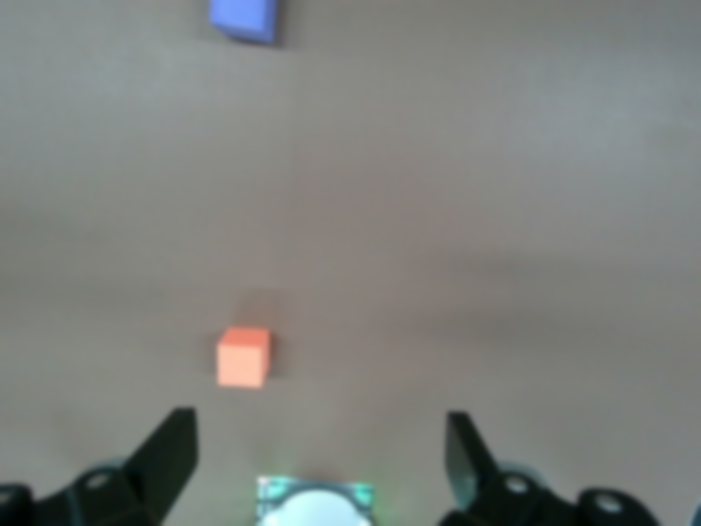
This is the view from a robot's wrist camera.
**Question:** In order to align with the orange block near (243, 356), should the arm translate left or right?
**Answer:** Left

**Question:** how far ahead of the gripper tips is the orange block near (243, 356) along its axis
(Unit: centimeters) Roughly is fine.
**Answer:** 41 cm

